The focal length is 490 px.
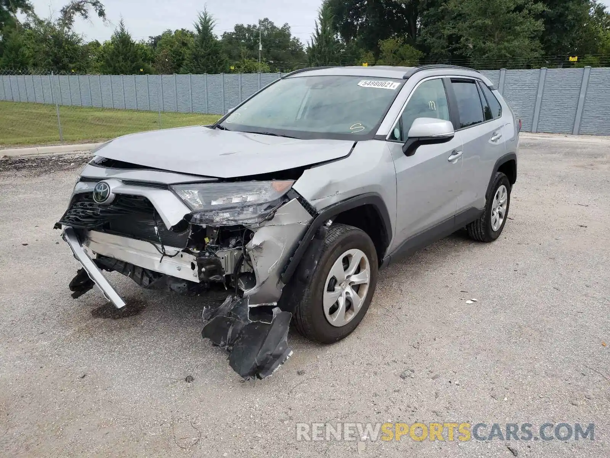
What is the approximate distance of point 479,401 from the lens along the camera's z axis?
273 centimetres

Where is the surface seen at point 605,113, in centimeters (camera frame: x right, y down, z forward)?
(1067, -409, 1745)

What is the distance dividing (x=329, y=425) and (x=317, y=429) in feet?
0.24

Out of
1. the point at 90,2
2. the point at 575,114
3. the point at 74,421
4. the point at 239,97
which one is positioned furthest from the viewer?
the point at 90,2

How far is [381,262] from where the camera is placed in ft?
11.7

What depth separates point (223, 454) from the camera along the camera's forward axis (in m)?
2.31

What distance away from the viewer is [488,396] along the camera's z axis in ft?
9.10

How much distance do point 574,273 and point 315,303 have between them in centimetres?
299

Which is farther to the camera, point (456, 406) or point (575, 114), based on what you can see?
point (575, 114)

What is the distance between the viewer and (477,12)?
32812mm

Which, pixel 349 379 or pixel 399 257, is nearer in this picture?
pixel 349 379

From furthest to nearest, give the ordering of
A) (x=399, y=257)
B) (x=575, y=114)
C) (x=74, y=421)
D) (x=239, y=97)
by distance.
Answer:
(x=239, y=97) → (x=575, y=114) → (x=399, y=257) → (x=74, y=421)

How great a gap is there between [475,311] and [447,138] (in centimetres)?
138

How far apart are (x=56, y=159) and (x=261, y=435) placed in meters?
9.67

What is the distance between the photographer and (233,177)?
267 centimetres

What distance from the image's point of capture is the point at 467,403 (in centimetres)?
271

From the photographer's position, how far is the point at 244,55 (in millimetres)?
63281

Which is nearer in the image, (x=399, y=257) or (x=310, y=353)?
(x=310, y=353)

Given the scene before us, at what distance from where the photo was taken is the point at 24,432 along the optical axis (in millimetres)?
2422

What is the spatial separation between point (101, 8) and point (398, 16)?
32.3 meters

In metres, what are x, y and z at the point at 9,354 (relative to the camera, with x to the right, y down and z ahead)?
(-1.86, 0.79, 3.10)

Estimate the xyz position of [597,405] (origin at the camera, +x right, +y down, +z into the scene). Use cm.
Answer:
(161, 97, 271)

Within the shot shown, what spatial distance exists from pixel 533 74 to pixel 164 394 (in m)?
19.4
